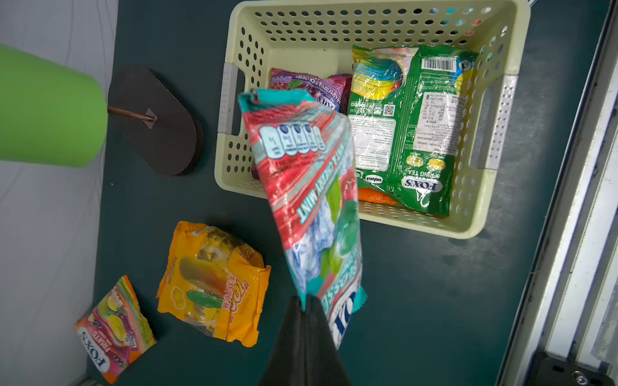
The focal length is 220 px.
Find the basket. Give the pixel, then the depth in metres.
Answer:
(418, 226), 0.209 metres

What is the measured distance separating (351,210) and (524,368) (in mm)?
333

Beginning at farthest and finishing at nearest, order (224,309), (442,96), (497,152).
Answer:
(224,309), (442,96), (497,152)

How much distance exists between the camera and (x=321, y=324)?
76 millimetres

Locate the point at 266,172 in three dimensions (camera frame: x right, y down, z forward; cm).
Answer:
(-1.3, -0.5, 7.4)

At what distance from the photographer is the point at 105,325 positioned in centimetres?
42.1

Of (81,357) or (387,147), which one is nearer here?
(387,147)

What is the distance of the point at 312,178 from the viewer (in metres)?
0.092

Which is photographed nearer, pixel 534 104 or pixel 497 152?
pixel 497 152

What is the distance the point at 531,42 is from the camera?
247 millimetres

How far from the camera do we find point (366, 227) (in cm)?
30.6

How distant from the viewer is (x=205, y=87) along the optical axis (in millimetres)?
359

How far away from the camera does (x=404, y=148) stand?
24.6 cm

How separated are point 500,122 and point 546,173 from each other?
0.416 feet

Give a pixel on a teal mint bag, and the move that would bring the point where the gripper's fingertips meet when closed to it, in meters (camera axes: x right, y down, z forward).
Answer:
[301,186], offset (-0.002, -0.051, -0.010)

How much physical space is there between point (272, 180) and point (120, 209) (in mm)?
500

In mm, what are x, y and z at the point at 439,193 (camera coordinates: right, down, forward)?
(151, 7, 243)

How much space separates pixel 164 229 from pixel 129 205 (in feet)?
0.304

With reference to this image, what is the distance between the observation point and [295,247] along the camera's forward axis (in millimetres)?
80
